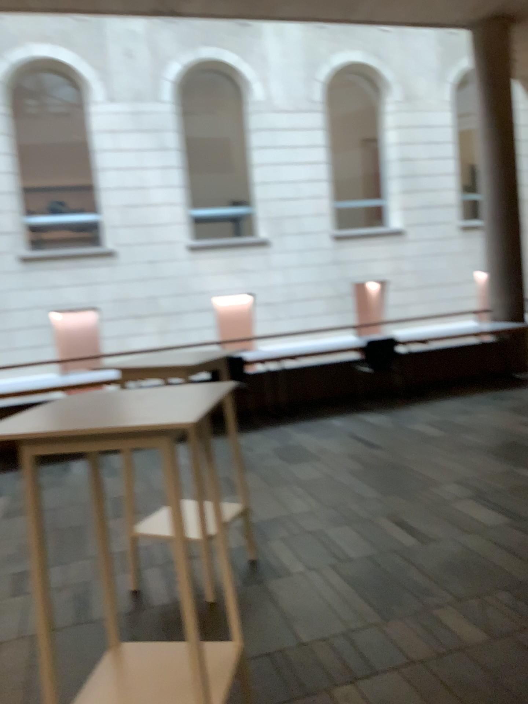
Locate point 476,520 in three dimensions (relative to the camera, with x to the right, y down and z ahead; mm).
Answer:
(1239, 999, 3494)

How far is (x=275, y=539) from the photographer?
3490mm

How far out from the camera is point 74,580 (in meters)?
3.21

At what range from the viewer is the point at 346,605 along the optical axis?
272 centimetres

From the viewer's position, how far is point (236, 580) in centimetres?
304

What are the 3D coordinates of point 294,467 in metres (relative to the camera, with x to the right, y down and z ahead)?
(0.24, 0.96, 4.84)

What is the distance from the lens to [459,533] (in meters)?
3.33

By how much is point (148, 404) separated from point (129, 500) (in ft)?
2.97

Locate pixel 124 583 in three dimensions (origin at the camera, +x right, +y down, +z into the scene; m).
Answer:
(-0.73, 1.21, 3.07)

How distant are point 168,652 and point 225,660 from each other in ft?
0.70

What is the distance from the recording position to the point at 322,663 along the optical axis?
7.64 feet

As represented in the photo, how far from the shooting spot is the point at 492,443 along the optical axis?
494 centimetres

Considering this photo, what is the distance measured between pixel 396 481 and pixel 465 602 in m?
1.63

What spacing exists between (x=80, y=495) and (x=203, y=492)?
9.33ft

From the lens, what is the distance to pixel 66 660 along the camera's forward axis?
2.47 meters

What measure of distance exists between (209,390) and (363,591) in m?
1.59

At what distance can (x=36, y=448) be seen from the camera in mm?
1510
